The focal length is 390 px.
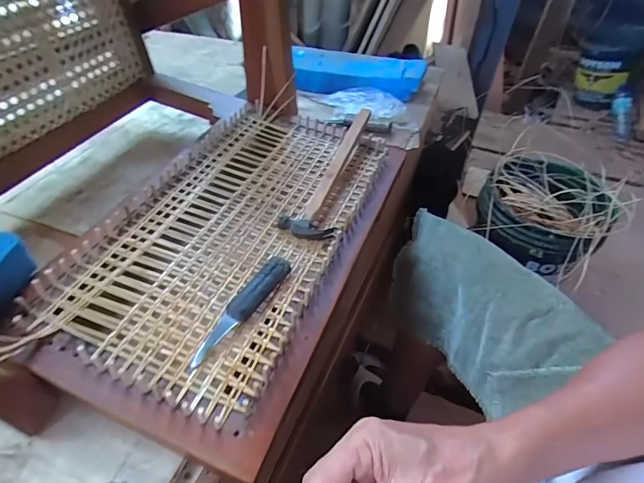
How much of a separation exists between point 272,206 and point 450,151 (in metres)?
0.83

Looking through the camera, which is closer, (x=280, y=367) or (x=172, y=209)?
(x=280, y=367)

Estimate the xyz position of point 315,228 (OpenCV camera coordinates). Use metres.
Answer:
(-0.008, -0.016, 0.495)

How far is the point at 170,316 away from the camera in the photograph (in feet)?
1.29

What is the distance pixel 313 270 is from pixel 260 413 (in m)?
0.17

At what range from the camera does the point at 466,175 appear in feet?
5.67

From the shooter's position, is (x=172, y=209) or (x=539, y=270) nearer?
(x=172, y=209)

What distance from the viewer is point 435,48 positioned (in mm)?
1349

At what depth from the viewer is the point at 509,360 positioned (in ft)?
1.63

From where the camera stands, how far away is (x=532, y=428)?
0.26m

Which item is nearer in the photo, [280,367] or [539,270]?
[280,367]

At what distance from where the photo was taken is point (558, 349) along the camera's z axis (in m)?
0.48

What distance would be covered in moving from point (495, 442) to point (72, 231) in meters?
0.57

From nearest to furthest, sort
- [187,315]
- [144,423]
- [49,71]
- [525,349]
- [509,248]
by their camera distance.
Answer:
1. [144,423]
2. [187,315]
3. [525,349]
4. [49,71]
5. [509,248]

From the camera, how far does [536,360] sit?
482 mm

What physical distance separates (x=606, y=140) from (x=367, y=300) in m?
2.10

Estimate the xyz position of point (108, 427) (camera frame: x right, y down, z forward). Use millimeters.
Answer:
(-195, 170, 360)

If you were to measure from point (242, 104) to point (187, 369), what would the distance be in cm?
46.0

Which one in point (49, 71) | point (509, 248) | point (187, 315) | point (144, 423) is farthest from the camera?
point (509, 248)

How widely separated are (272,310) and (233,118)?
13.49 inches

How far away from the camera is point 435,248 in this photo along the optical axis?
23.23 inches

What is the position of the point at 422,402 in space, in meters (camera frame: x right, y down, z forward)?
(0.230, 0.369, 0.901)

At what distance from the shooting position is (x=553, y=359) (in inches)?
18.69
